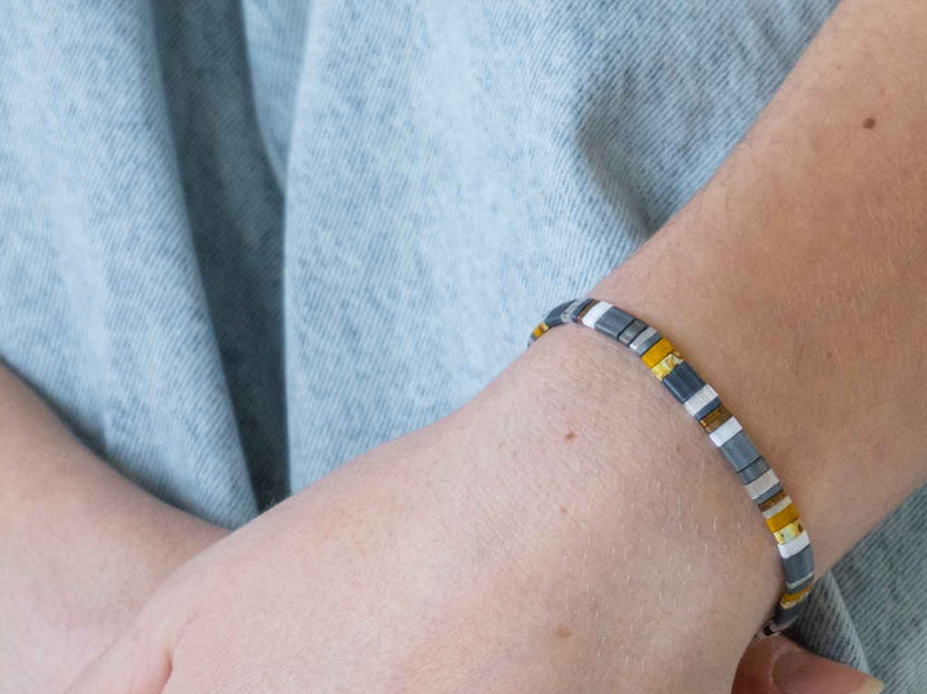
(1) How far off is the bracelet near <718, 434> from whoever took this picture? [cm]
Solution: Around 31.4 centimeters.
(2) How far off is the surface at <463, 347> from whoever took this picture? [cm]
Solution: Around 35.7 centimeters.
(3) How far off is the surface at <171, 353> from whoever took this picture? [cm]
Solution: Around 37.2 centimeters.
